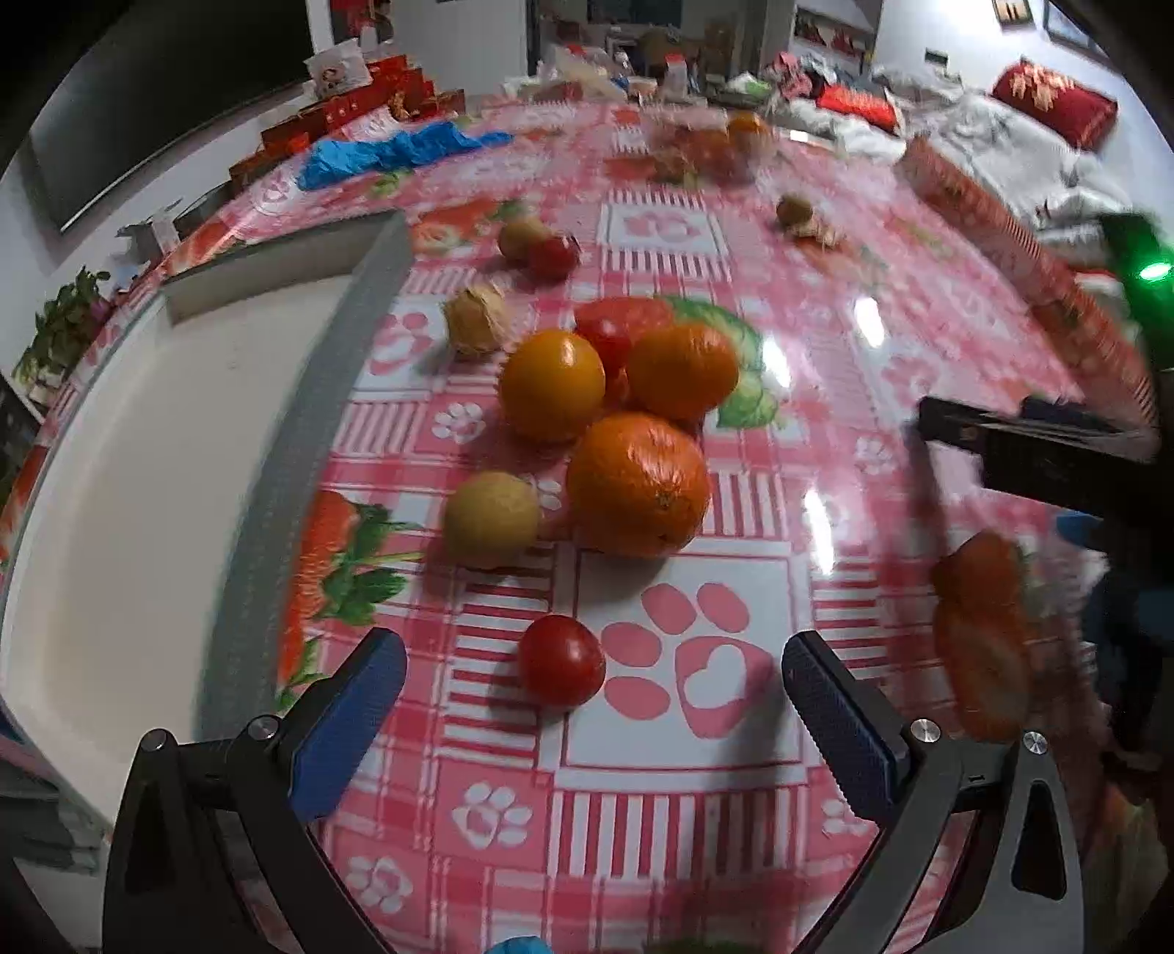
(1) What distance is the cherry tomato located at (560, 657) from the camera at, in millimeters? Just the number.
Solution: 98
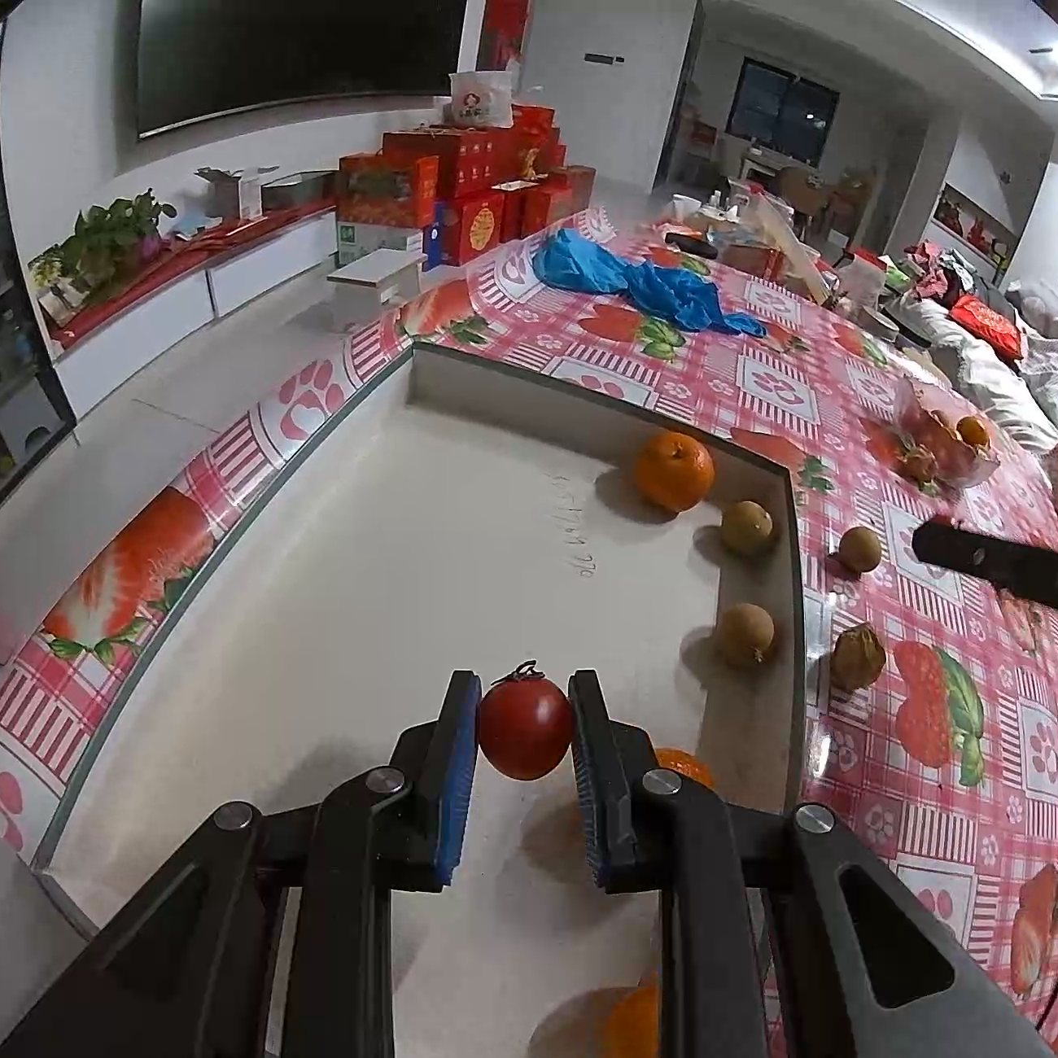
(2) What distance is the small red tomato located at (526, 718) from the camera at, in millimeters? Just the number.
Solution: 109
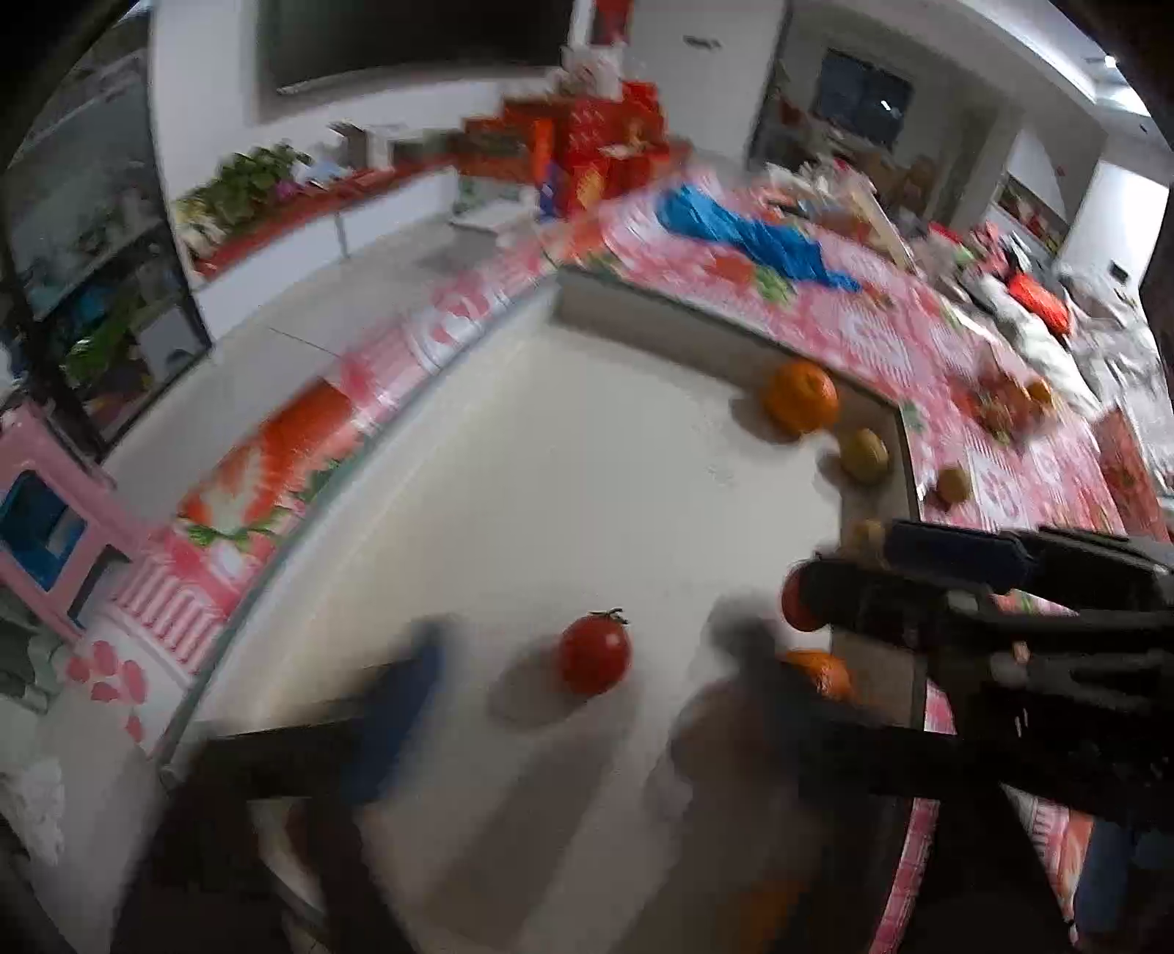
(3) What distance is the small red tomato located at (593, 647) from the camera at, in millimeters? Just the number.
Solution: 120
